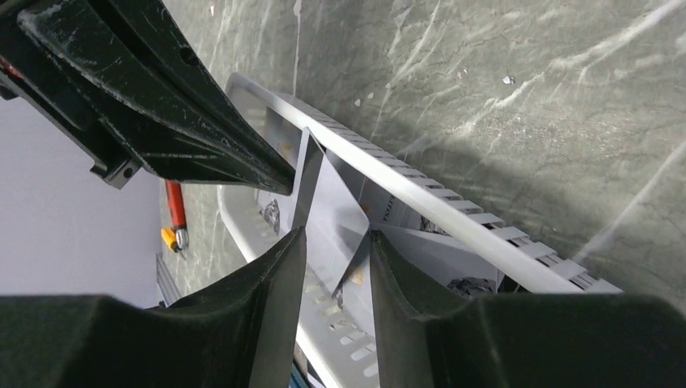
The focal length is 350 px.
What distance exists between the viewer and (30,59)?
13.2 cm

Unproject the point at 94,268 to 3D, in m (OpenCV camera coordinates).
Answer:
(-0.499, 0.150, 0.680)

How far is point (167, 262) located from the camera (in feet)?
2.221

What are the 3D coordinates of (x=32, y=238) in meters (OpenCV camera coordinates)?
(-0.553, 0.081, 0.606)

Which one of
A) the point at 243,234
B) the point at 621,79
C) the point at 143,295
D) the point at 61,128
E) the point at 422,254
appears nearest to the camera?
the point at 621,79

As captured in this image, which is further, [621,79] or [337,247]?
[337,247]

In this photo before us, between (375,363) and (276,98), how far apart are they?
5.38 inches

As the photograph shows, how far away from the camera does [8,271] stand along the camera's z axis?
23.61 inches

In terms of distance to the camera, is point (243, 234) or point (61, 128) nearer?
point (61, 128)

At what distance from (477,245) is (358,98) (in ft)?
0.390

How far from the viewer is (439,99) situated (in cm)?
14.8

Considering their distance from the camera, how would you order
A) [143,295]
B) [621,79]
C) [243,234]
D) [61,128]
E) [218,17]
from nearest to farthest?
[621,79] < [61,128] < [243,234] < [218,17] < [143,295]

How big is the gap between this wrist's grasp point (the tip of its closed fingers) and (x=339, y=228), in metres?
0.011

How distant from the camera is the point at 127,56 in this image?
0.145 meters

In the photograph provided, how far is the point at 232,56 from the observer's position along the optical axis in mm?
324

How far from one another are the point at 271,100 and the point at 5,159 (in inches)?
24.98

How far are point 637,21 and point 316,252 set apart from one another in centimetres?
15.3

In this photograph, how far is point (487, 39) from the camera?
129mm

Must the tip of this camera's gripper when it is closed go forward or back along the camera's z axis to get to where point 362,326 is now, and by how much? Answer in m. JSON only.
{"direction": "forward", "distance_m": 0.023}

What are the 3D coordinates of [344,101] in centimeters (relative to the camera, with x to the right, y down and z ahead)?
(-0.3, -5.2, 19.9)

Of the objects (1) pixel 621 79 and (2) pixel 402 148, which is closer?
(1) pixel 621 79

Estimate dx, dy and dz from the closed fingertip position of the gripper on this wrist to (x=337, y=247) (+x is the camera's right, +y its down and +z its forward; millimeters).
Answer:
(0, 8, 18)

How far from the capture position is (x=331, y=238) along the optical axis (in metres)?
0.169

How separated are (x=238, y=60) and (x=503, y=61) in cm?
25.4

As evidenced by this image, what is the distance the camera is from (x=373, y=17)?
174 millimetres

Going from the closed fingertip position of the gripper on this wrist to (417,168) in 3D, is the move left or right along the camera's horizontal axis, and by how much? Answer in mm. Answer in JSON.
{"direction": "right", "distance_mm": 37}

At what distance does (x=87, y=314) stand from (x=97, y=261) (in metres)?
0.807
